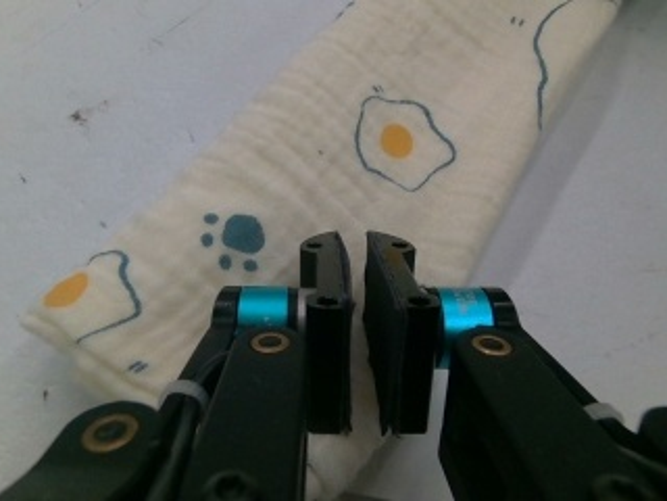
Input: Which is further into the scene, the surface at 465,38 or the surface at 184,341?
Output: surface at 465,38
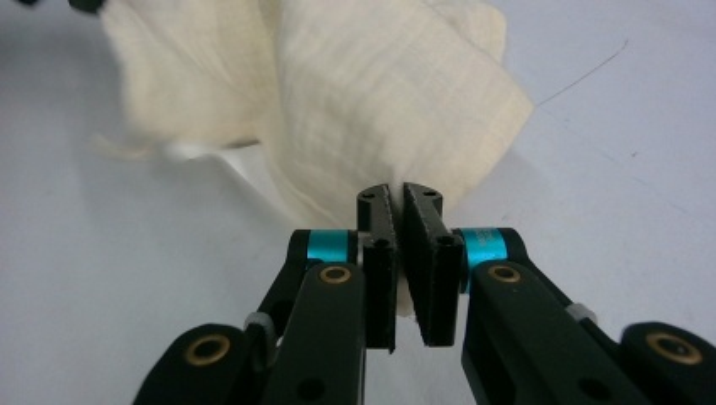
Input: Which is further into the scene, the surface at 441,179 or the surface at 610,51?
Output: surface at 610,51
